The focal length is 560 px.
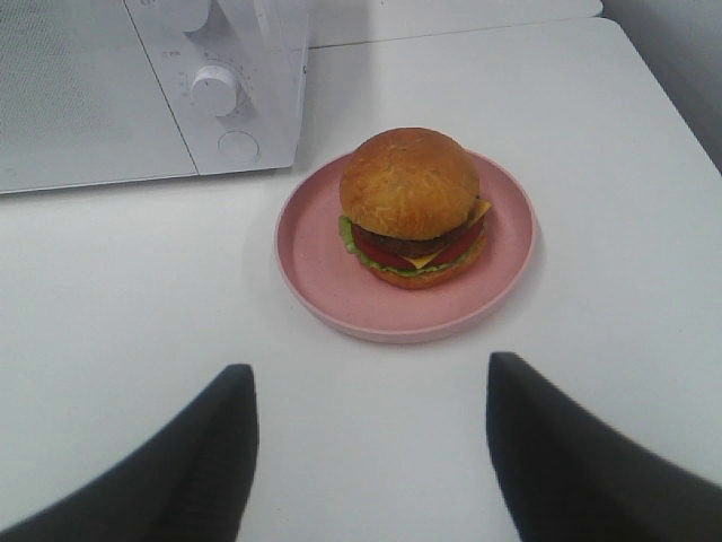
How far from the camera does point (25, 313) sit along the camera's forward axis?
0.471 metres

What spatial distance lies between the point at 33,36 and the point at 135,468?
0.458m

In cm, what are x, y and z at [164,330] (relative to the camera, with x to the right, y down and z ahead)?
(-15.5, 6.3, 44.4)

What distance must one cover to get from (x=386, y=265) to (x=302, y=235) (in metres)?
0.099

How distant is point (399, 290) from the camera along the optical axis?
43.6 cm

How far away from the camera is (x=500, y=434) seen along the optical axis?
11.0 centimetres

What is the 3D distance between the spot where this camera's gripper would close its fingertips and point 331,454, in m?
0.265

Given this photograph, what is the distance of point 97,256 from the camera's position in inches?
19.89

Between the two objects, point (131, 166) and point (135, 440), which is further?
point (131, 166)

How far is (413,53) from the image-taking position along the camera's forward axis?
68.0 cm

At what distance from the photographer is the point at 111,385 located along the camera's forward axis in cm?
41.6

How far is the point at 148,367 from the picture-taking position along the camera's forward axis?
423 millimetres

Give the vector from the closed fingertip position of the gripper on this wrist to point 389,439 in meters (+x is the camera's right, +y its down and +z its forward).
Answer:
(0.018, 0.092, 0.247)

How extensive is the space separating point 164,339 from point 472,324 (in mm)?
235

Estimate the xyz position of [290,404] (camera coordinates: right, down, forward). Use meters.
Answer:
(-0.049, 0.107, 0.391)

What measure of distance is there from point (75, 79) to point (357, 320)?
299 millimetres

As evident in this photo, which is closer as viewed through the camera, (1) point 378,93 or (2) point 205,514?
(2) point 205,514

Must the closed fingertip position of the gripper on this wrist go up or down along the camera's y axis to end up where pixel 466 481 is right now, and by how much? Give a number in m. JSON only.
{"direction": "down", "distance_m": 0.109}

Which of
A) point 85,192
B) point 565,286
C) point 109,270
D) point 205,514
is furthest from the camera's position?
point 85,192

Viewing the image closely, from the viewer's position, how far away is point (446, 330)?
1.277 feet

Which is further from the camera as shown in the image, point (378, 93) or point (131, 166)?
point (378, 93)

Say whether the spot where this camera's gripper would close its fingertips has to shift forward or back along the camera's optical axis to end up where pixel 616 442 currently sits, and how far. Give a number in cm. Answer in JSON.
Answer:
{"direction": "back", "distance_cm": 3.6}

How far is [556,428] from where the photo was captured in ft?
0.287

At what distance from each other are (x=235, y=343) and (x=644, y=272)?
317 mm

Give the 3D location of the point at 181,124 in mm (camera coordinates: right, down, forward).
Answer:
(-157, -109, 494)

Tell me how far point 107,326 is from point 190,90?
0.202 meters

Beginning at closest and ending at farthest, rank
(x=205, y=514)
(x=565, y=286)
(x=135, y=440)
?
(x=205, y=514), (x=135, y=440), (x=565, y=286)
